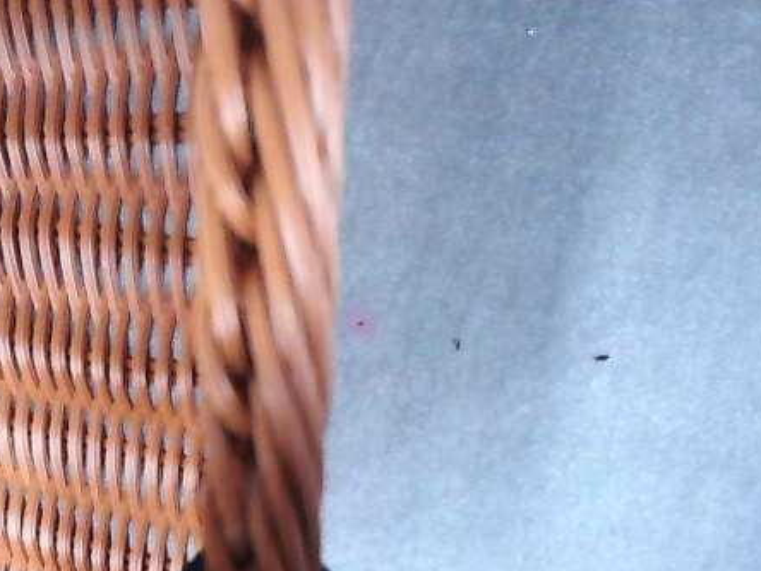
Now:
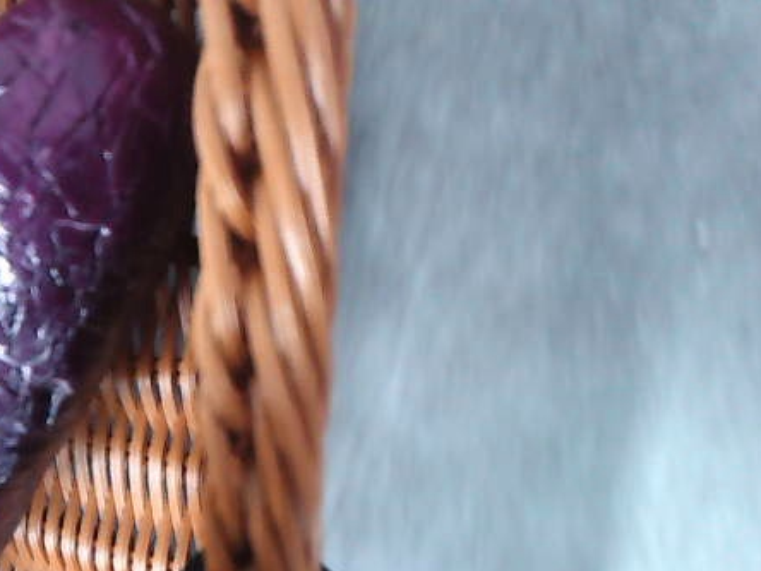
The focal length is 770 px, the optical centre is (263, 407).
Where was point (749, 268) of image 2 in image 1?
[552, 51]
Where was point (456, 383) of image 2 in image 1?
[394, 128]
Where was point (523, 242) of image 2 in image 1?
[433, 37]
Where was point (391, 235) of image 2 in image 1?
[354, 32]
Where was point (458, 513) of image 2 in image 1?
[395, 215]
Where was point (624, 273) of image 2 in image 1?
[489, 55]
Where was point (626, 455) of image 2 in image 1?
[492, 165]
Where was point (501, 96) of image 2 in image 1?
out of view
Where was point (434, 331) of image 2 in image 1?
[381, 95]
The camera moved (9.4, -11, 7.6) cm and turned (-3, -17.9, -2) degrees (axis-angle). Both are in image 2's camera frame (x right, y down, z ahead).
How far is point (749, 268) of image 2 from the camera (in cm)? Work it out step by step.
Same point in image 1: (552, 51)
Lens distortion: small
Without the rotation = (552, 51) rotated by (3, 17.9, 2) degrees = (907, -61)
Parallax in y = -61 − 268 = -329 px
Pixels from centre = -61 − 407 = -468 px
Depth = (focal length × move down − pixels from centre × move ahead) ÷ parallax = (770 × (-11) − (-468) × 7.6) ÷ (-329) = (-8470 − (-3556.8)) ÷ (-329) = -4913.2 ÷ (-329) = 14.9 cm
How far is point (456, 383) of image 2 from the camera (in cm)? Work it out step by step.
Same point in image 1: (394, 128)
Lens distortion: small
Without the rotation = (394, 128) rotated by (3, 17.9, 2) degrees = (684, 56)
Parallax in y = 56 − 383 = -327 px
Pixels from centre = 56 − 407 = -351 px
Depth = (focal length × move down − pixels from centre × move ahead) ÷ parallax = (770 × (-11) − (-351) × 7.6) ÷ (-327) = (-8470 − (-2667.6)) ÷ (-327) = -5802.4 ÷ (-327) = 17.7 cm
